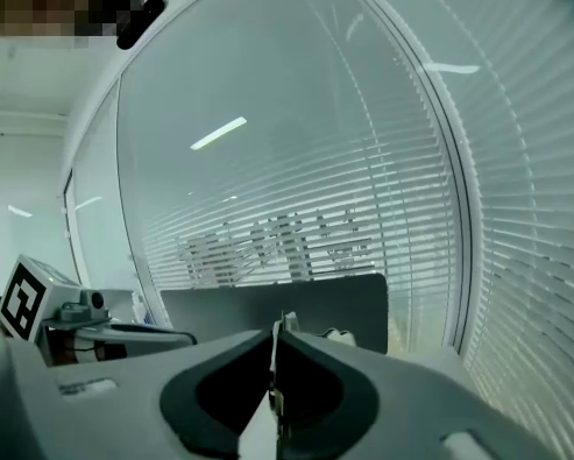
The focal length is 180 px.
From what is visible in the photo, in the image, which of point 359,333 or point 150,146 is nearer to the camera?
point 359,333

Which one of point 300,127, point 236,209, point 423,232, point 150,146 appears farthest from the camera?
point 150,146

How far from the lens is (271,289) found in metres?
0.42

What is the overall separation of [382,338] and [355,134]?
0.50 m

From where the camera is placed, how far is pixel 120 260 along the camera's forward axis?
2.337 ft

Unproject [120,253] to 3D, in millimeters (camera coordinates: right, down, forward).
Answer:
(-886, 112, 703)

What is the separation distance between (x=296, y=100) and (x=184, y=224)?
1.693ft

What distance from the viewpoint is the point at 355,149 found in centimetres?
38.6

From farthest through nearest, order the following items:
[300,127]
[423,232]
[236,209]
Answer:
[236,209]
[300,127]
[423,232]

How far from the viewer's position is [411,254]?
37.1 cm

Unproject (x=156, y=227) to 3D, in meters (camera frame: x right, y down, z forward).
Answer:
(-0.519, -0.015, 0.596)

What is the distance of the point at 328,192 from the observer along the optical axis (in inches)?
16.37

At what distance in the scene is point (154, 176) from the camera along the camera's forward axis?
57.0 cm

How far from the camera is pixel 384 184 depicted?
1.233 ft

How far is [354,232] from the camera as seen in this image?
0.41m

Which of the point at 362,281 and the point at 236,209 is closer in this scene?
the point at 362,281

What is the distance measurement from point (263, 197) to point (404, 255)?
0.39 metres

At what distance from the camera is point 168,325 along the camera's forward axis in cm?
63.3

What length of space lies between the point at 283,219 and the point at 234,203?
0.15 metres

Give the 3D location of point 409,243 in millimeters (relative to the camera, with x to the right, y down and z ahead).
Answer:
(291, 30, 371)

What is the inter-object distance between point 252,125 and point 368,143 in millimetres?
310

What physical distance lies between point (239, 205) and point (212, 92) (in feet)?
1.30
